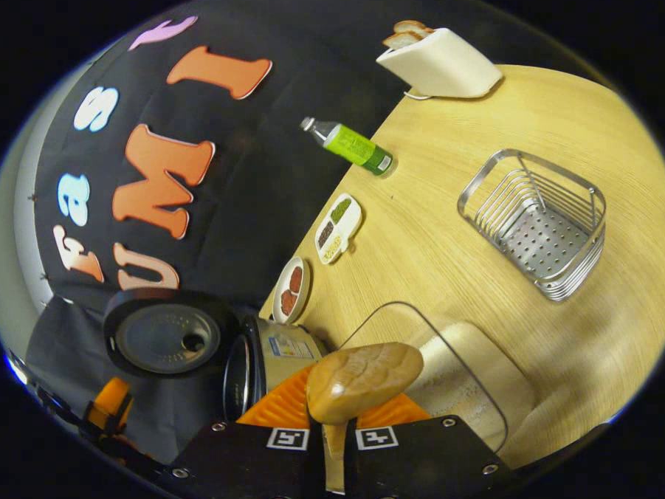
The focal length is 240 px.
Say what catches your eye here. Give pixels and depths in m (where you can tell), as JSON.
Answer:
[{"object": "cooker", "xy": [269, 359], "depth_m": 0.260}, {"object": "green bottle", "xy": [352, 146], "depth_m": 0.408}, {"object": "spoon", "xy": [364, 376]}, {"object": "table", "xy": [446, 232], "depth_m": 0.297}, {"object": "wire holder", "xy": [537, 226]}, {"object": "clear bin", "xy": [446, 373]}]

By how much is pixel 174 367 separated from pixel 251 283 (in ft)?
1.900

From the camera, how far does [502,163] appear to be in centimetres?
23.6

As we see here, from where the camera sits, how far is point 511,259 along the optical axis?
193mm

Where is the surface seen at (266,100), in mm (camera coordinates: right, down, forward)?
(-181, -480, 521)

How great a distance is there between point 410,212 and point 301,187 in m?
0.435

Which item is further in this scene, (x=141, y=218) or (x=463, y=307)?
(x=141, y=218)

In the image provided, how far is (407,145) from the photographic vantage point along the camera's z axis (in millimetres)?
455

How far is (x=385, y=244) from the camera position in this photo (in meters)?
0.409

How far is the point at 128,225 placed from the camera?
2.012ft

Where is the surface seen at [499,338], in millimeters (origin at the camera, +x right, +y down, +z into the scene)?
(166, 97, 175)

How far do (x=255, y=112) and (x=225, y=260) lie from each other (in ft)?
1.916

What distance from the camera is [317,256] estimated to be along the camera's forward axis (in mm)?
650

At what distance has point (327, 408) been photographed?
0.246ft

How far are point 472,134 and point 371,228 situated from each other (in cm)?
28.5

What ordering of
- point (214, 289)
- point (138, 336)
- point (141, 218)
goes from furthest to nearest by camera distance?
point (214, 289) > point (141, 218) > point (138, 336)

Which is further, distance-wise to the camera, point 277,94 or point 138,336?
point 277,94

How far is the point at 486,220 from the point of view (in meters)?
0.241
